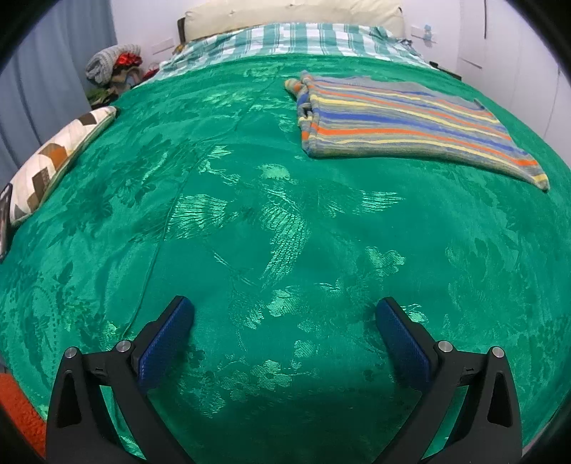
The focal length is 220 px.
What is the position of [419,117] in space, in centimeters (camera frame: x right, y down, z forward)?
(17.6, -15.3, 21.3)

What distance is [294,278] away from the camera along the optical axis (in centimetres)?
11.0

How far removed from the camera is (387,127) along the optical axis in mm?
191

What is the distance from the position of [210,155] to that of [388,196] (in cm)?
15.3

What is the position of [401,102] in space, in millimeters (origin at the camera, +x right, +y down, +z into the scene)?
(174, -196, 245)

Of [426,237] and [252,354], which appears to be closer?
[252,354]

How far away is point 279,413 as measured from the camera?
2.83 inches

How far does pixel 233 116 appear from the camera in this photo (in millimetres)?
241

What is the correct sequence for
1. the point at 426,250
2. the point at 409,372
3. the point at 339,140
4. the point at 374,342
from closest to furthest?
the point at 409,372
the point at 374,342
the point at 426,250
the point at 339,140

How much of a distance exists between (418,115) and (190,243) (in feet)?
0.989

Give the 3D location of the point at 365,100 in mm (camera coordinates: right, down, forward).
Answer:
(109, -178, 234)

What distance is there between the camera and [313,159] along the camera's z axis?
6.73 inches

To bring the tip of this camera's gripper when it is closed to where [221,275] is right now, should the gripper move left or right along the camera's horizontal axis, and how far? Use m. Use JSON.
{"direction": "left", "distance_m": 0.032}

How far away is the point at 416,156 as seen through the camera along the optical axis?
0.556 feet

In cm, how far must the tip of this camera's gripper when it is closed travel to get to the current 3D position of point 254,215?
5.2

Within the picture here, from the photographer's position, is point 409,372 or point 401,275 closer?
point 409,372

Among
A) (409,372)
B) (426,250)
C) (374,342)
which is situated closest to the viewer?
(409,372)

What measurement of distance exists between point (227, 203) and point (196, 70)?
91.0 cm

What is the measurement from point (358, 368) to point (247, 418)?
5.4 centimetres

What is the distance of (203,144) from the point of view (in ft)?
0.655

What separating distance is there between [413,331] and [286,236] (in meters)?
0.083

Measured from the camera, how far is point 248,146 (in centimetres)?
18.9

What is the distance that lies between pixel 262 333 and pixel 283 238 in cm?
5.4

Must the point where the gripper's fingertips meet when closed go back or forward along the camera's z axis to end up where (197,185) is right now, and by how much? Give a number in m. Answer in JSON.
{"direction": "forward", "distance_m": 0.028}

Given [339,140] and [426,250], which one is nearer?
[426,250]

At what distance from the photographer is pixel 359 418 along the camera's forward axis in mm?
67

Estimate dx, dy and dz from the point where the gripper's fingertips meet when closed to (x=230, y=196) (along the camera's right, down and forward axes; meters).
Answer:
(-0.036, -0.063, 0.018)
